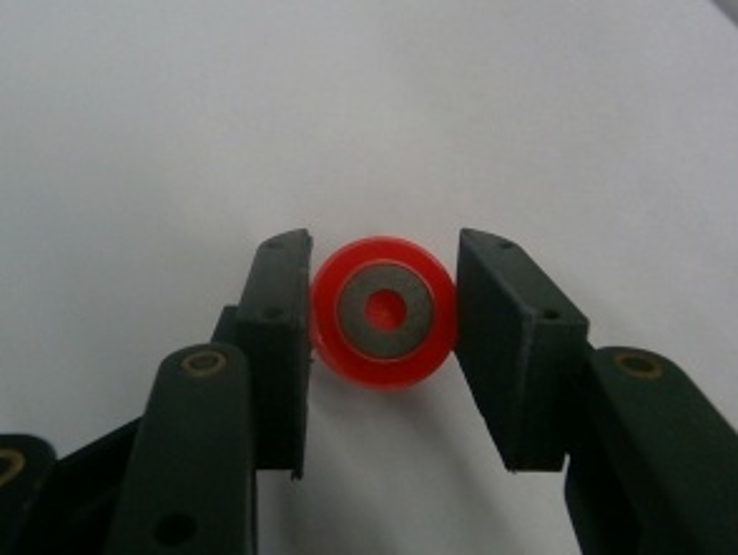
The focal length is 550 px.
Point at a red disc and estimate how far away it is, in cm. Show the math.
Position in the image: (382, 372)
Endpoints: (384, 237), (384, 387)
Apparent span = 387 − 237 = 150 px
Real span ≈ 2.4 cm
Distance = focal length × real span / apparent span = 550 × 2.4 / 150 = 8.8 cm
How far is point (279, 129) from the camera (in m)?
0.14
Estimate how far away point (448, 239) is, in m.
0.13
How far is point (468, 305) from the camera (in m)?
0.09
